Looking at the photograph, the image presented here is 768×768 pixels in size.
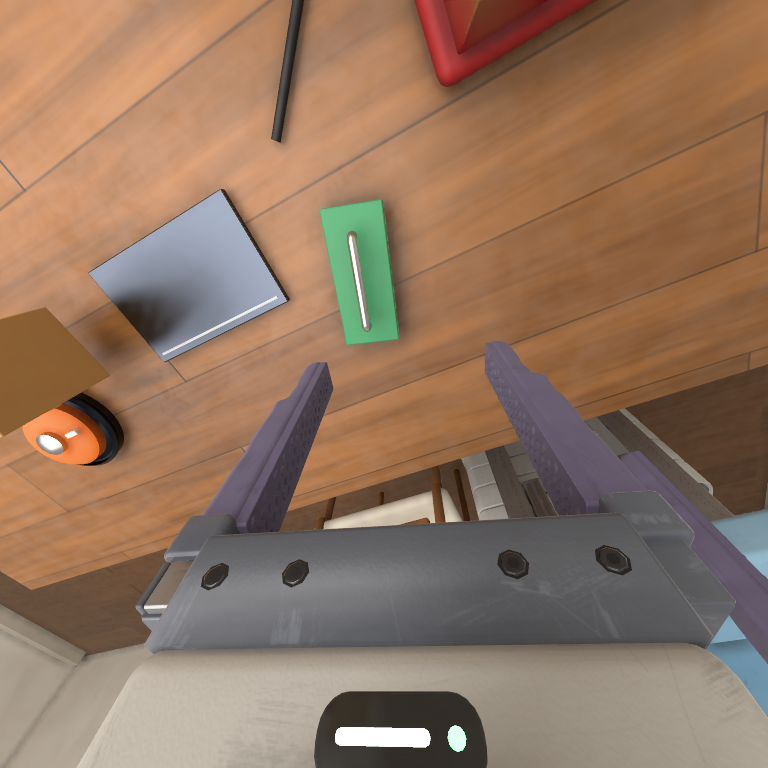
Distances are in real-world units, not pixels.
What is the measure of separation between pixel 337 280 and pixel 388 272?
0.062 meters

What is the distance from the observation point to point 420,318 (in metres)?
0.429

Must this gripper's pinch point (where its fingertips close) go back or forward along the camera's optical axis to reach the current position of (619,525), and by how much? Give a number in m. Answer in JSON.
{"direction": "back", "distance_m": 0.113}

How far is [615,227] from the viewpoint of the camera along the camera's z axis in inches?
14.47

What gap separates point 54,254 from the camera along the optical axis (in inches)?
16.16

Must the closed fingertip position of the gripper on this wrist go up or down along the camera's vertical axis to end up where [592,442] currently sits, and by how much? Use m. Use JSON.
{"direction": "down", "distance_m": 0.025}

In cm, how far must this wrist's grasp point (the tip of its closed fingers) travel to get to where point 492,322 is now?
30.2

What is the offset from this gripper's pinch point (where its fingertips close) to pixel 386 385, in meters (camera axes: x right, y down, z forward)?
(-0.008, 0.011, 0.313)

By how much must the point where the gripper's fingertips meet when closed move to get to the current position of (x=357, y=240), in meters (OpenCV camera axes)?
(-0.041, -0.153, 0.191)

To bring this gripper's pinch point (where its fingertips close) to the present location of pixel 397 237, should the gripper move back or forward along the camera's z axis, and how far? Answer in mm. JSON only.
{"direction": "forward", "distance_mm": 215}

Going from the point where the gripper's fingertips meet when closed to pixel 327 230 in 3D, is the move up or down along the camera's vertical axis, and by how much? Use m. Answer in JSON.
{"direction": "up", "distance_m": 0.162}

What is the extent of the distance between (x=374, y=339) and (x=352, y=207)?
0.152m

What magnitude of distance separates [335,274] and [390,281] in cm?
6.6

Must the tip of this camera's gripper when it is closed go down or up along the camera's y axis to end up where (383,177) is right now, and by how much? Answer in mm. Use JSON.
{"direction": "up", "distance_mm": 221}

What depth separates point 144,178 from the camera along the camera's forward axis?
36.5 cm

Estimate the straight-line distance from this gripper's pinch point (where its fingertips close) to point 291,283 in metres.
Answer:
0.305

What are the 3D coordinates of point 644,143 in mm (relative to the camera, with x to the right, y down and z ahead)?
(270, -249, 330)

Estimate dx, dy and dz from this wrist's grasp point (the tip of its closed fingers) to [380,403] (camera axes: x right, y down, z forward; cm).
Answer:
(-1.7, 3.9, 32.9)

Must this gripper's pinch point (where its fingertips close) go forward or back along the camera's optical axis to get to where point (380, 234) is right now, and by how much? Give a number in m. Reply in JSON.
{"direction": "forward", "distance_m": 0.187}

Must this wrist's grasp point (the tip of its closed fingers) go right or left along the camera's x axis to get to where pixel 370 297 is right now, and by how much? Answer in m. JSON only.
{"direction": "left", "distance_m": 0.028}
